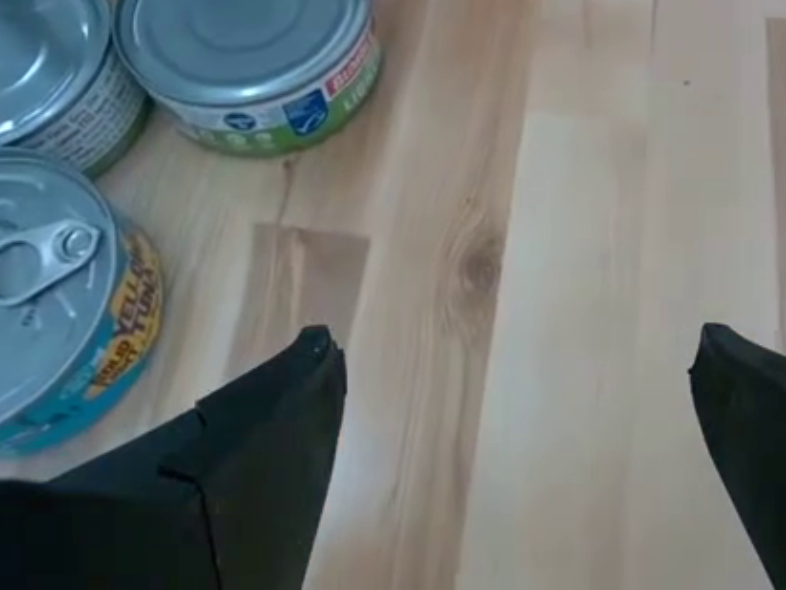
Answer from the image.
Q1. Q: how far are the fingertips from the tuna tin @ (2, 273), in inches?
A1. 5.7 in.

